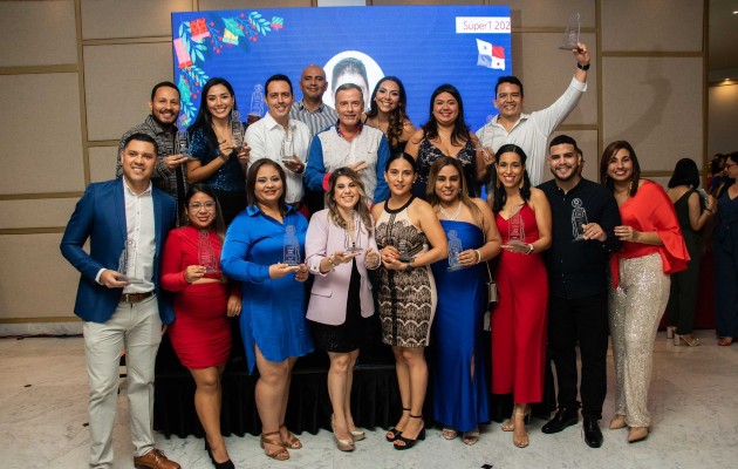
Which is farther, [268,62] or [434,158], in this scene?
[268,62]

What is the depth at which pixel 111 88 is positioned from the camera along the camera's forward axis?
576 centimetres

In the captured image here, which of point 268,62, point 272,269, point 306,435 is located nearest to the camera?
point 272,269

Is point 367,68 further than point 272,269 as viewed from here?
Yes

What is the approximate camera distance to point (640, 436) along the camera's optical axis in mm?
3293

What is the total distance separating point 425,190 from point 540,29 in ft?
9.71

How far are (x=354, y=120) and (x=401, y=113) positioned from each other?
0.55 m

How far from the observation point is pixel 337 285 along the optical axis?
10.1ft

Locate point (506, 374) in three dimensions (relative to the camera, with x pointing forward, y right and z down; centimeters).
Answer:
(337, 75, 76)

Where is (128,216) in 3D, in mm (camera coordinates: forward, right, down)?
(2898, -1126, -85)

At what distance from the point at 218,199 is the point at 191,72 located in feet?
7.87

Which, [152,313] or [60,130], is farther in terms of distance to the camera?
[60,130]

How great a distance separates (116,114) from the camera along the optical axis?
5770 mm

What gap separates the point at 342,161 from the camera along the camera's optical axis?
11.8 feet

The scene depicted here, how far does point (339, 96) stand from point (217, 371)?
1656 mm

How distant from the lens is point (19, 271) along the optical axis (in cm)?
599

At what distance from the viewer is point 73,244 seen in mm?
2818

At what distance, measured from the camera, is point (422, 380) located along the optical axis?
324 centimetres

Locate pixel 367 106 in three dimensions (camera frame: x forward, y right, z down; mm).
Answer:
(5480, -16, -1135)

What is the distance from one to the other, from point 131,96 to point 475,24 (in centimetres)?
319

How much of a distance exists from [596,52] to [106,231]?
15.6ft

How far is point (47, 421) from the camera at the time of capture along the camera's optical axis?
3812 mm

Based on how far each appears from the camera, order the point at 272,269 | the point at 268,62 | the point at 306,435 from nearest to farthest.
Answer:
the point at 272,269 → the point at 306,435 → the point at 268,62
